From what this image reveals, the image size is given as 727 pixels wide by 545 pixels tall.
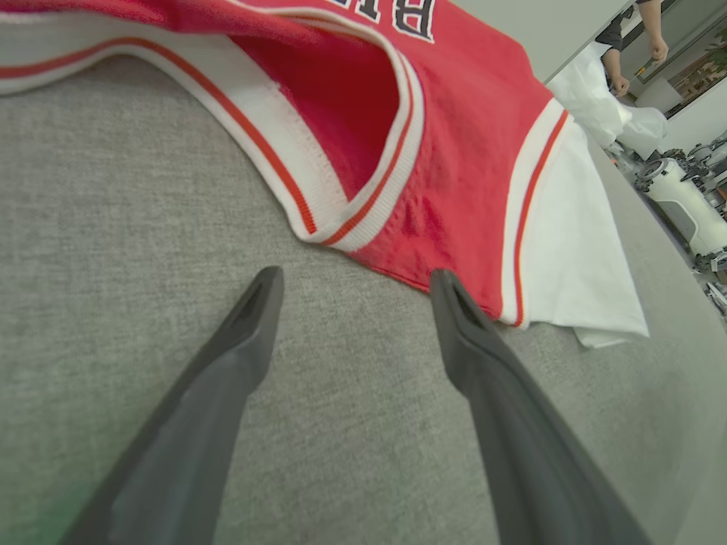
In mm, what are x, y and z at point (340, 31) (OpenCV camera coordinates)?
(-7, -76, 112)

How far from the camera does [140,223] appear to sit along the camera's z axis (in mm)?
90

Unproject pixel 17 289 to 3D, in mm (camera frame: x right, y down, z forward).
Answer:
(-71, 4, 70)

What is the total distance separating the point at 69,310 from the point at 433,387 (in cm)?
10.4

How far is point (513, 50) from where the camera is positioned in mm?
214

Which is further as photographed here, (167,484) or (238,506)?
(238,506)

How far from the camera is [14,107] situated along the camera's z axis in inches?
3.31

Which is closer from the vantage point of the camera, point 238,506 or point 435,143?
point 238,506

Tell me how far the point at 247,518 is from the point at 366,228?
8.0 cm

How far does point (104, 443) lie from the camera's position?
0.069m

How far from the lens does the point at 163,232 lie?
93mm

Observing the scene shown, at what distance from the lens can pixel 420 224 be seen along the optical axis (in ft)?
0.444

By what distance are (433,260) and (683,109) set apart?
4097 millimetres

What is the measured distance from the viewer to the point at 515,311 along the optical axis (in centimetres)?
15.6

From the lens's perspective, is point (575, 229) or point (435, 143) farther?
point (575, 229)

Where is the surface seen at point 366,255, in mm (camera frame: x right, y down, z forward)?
(1, -6, 124)

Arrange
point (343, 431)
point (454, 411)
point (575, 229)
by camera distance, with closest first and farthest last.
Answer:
1. point (343, 431)
2. point (454, 411)
3. point (575, 229)

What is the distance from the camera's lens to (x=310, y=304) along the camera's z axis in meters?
0.109

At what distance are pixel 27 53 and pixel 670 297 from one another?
0.439 m

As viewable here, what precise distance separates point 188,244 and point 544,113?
0.639 ft

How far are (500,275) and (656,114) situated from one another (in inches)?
116.02

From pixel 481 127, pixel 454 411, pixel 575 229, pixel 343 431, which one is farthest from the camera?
pixel 575 229

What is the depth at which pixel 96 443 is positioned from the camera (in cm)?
6.8
